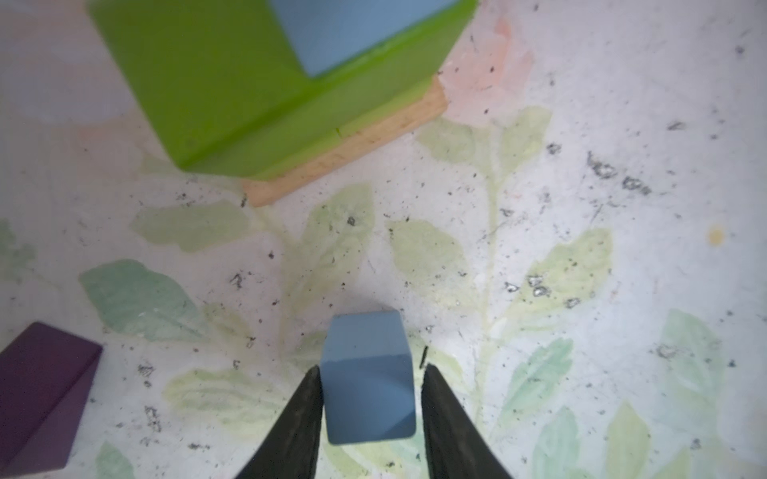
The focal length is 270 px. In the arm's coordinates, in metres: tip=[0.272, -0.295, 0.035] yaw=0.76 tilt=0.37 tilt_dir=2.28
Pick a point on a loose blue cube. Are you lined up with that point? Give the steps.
Loose blue cube: at (368, 373)
Spot straight below the gripper: (371, 386)
Error right in the picture: about -0.002 m
Error up in the picture: about 0.010 m
Picture right, in the arm's axes = (cos(yaw), sin(yaw)) = (cos(0.76), sin(0.76)) = (0.725, 0.689)
Picture up, in the arm's axes = (-sin(yaw), cos(yaw)) = (-0.689, 0.725)
Move = error right * picture right + error up * picture up = -0.002 * (0.725, 0.689) + 0.010 * (-0.689, 0.725) = (-0.008, 0.006) m
Target = tip + move = (0.272, -0.295) + (-0.008, 0.006) = (0.264, -0.289) m
Distance to move = sqrt((-0.008)^2 + 0.006^2) = 0.010 m
Lined up (within 0.02 m)? 0.010 < 0.02, so yes
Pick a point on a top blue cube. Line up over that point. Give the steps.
Top blue cube: at (352, 29)
Spot straight below the gripper: (371, 386)
Error right in the picture: about -0.004 m
Error up in the picture: about 0.085 m
Picture right, in the arm's axes = (cos(yaw), sin(yaw)) = (cos(0.76), sin(0.76)) = (0.725, 0.689)
Picture up, in the arm's axes = (-sin(yaw), cos(yaw)) = (-0.689, 0.725)
Move = error right * picture right + error up * picture up = -0.004 * (0.725, 0.689) + 0.085 * (-0.689, 0.725) = (-0.061, 0.059) m
Target = tip + move = (0.272, -0.295) + (-0.061, 0.059) = (0.211, -0.236) m
Distance to move = sqrt((-0.061)^2 + 0.059^2) = 0.085 m
Already lined up (within 0.02 m)? 0.085 >= 0.02, so no
